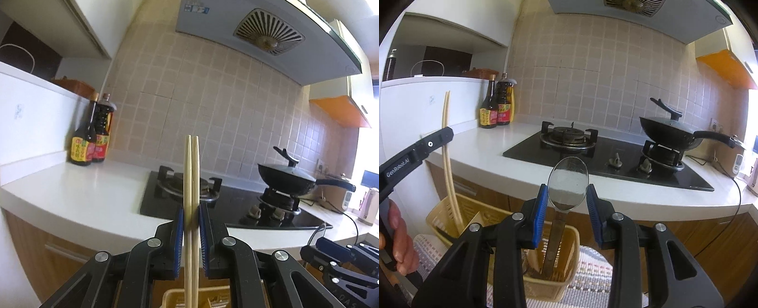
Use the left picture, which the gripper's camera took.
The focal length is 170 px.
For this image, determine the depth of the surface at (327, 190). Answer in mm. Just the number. 860
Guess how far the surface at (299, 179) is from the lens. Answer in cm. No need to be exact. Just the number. 53
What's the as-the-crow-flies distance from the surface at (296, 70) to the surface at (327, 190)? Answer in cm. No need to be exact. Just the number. 82
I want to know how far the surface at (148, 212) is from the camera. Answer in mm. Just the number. 341
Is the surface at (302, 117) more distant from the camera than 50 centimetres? yes
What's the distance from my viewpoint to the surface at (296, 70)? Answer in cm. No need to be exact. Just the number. 80
